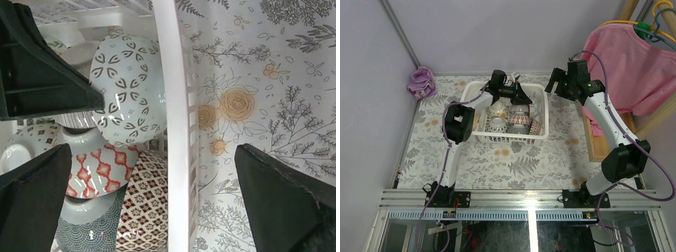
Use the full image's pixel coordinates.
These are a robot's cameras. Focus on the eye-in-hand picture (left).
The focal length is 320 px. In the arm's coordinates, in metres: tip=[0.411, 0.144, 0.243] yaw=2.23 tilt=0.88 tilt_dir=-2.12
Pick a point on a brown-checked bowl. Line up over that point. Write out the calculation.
Brown-checked bowl: at (152, 204)
Spot straight below the gripper: (235, 110)
Gap right in the image ≈ -0.058 m
Gap up in the image ≈ -0.083 m
Image right, in the arm's axes = (cos(yaw), sin(yaw)) = (cos(2.23), sin(2.23)) = (-0.612, 0.790)
Image up, in the arm's axes = (-sin(yaw), cos(yaw)) = (-0.790, -0.612)
Move = gap right × image right + gap up × image up = -0.058 × (-0.612, 0.790) + (-0.083) × (-0.790, -0.612) = (0.101, 0.005) m
New position = tip + move = (0.411, 0.144) + (0.101, 0.005) = (0.512, 0.149) m
Distance to move = √(0.101² + 0.005²) = 0.101 m
Lined up before the move (within 0.02 m)? 0.101 ≥ 0.02, so no
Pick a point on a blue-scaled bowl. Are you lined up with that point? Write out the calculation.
Blue-scaled bowl: at (88, 229)
Spot straight below the gripper: (235, 110)
Gap right in the image ≈ -0.131 m
Gap up in the image ≈ -0.120 m
Image right, in the arm's axes = (cos(yaw), sin(yaw)) = (cos(2.23), sin(2.23)) = (-0.612, 0.790)
Image up, in the arm's axes = (-sin(yaw), cos(yaw)) = (-0.790, -0.612)
Move = gap right × image right + gap up × image up = -0.131 × (-0.612, 0.790) + (-0.120) × (-0.790, -0.612) = (0.175, -0.030) m
New position = tip + move = (0.411, 0.144) + (0.175, -0.030) = (0.586, 0.114) m
Distance to move = √(0.175² + (-0.030)²) = 0.178 m
Lined up (within 0.02 m)? 0.178 ≥ 0.02, so no
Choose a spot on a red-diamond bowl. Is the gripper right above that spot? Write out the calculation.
Red-diamond bowl: at (105, 169)
Spot straight below the gripper: (235, 110)
Gap right in the image ≈ -0.113 m
Gap up in the image ≈ -0.057 m
Image right, in the arm's axes = (cos(yaw), sin(yaw)) = (cos(2.23), sin(2.23)) = (-0.612, 0.790)
Image up, in the arm's axes = (-sin(yaw), cos(yaw)) = (-0.790, -0.612)
Move = gap right × image right + gap up × image up = -0.113 × (-0.612, 0.790) + (-0.057) × (-0.790, -0.612) = (0.114, -0.054) m
New position = tip + move = (0.411, 0.144) + (0.114, -0.054) = (0.525, 0.090) m
Distance to move = √(0.114² + (-0.054)²) = 0.126 m
Lined up (within 0.02 m)? 0.126 ≥ 0.02, so no
